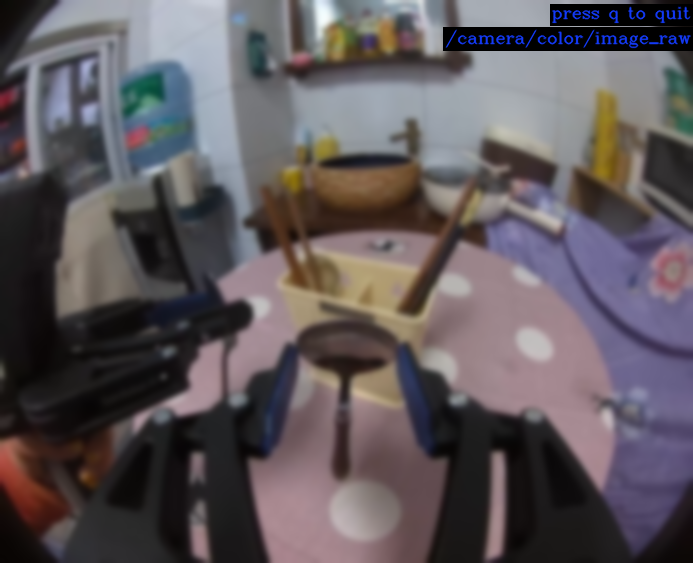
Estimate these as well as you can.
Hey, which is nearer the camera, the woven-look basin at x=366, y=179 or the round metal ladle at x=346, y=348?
The round metal ladle.
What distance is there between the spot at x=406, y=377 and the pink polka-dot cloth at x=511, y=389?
28.5 centimetres.
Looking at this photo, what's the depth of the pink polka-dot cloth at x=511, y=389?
28.1 centimetres.
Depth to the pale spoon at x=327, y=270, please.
29.9 centimetres.
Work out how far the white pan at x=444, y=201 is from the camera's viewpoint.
68.6 centimetres.
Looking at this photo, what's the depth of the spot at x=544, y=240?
56.2 centimetres.
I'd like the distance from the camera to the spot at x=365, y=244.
63.9 centimetres.
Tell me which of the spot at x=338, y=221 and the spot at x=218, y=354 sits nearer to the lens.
The spot at x=218, y=354.
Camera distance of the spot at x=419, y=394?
8.4 centimetres.
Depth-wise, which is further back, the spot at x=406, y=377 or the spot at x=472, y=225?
The spot at x=472, y=225.
